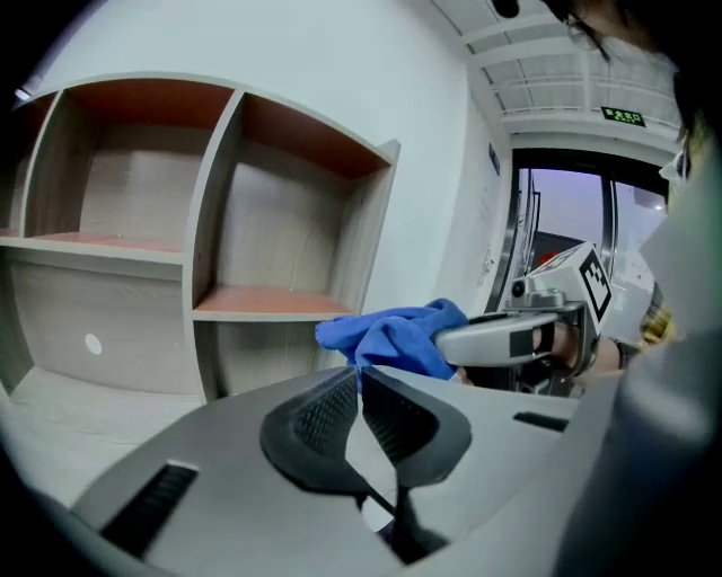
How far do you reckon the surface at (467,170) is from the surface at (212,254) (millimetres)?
Roughly 1095mm in a straight line.

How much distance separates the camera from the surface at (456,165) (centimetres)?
Approximately 57.0cm.

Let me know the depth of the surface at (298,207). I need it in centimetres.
I'd say 31.5cm.

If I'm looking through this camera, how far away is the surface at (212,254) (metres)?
Looks like 0.242m.

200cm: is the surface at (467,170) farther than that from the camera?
no

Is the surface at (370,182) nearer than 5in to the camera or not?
no

